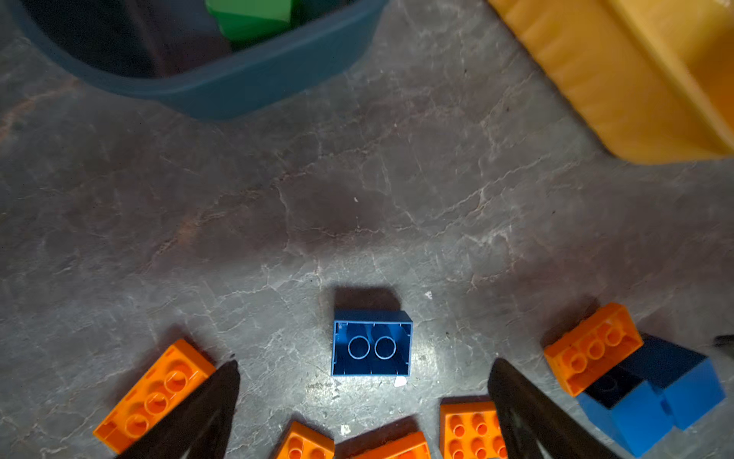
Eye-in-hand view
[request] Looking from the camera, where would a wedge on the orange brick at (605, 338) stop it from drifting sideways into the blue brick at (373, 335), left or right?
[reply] left
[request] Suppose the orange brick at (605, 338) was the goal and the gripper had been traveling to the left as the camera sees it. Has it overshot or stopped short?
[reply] overshot
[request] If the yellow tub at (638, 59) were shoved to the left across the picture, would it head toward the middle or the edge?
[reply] the middle
